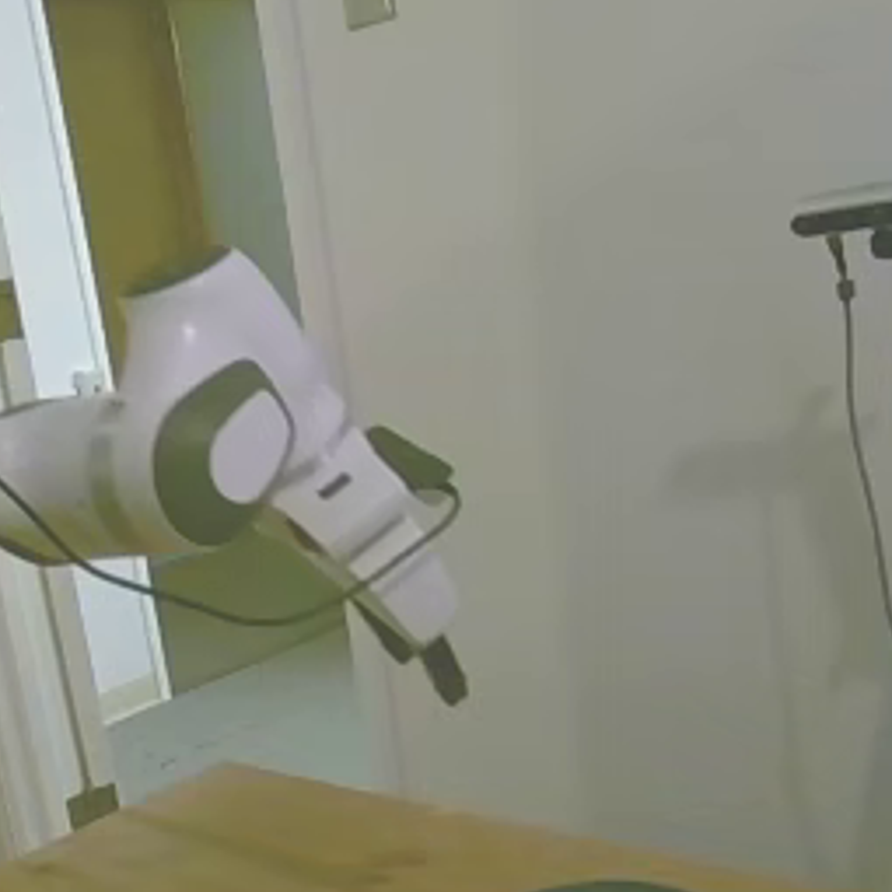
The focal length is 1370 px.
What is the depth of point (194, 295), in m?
0.751
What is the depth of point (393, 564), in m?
0.813
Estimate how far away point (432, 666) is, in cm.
92.4
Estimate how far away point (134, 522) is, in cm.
73.7
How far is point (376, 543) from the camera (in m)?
0.809
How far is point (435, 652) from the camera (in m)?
0.919
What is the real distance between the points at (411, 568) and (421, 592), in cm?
1.7
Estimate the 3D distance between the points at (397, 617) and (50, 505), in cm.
21.0
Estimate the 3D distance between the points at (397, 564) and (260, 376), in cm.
13.8
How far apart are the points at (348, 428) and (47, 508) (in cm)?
18.6
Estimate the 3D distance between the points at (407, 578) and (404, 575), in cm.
0.3
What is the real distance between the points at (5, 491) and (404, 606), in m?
0.238
